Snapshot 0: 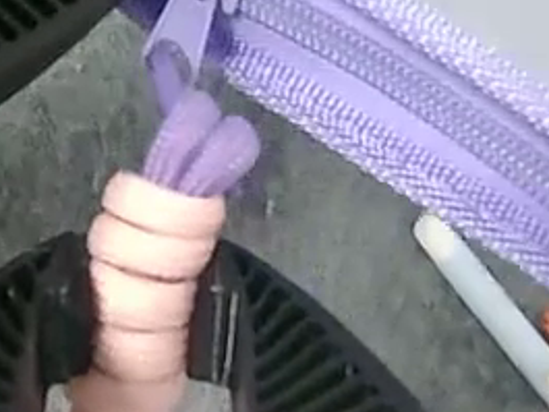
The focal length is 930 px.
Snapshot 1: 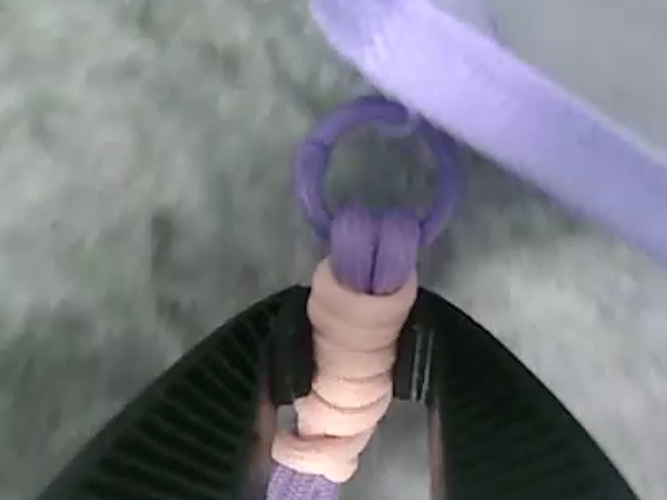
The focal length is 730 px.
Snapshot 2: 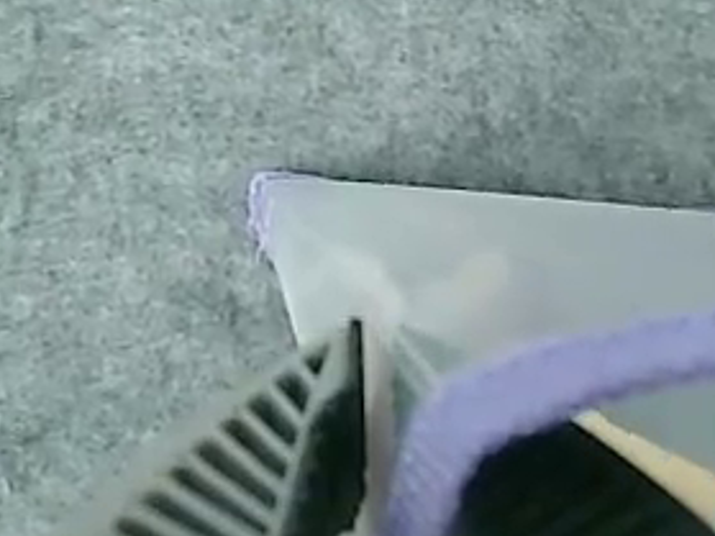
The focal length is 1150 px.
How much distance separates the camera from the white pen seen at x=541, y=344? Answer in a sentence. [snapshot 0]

In camera coordinates, the white pen seen at x=541, y=344 has a depth of 30.7 cm.

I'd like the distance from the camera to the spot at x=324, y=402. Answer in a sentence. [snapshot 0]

The spot at x=324, y=402 lies at roughly 10.2 cm from the camera.

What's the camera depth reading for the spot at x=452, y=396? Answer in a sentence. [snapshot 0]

The spot at x=452, y=396 is at a depth of 30.6 cm.

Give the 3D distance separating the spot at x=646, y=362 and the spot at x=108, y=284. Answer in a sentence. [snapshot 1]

The Euclidean distance from the spot at x=646, y=362 to the spot at x=108, y=284 measures 10.3 cm.

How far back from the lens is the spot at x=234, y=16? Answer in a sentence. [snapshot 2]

The estimated depth of the spot at x=234, y=16 from the camera is 31.3 cm.

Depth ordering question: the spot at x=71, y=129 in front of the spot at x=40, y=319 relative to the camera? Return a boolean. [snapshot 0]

False

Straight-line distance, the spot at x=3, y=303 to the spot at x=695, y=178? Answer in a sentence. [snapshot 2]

The distance separating the spot at x=3, y=303 and the spot at x=695, y=178 is roughly 18.2 cm.

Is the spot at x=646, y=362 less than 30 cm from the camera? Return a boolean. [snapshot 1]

True

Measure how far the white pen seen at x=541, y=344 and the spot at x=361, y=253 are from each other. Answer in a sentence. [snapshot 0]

A straight line from the white pen seen at x=541, y=344 to the spot at x=361, y=253 would be 6.2 cm long.

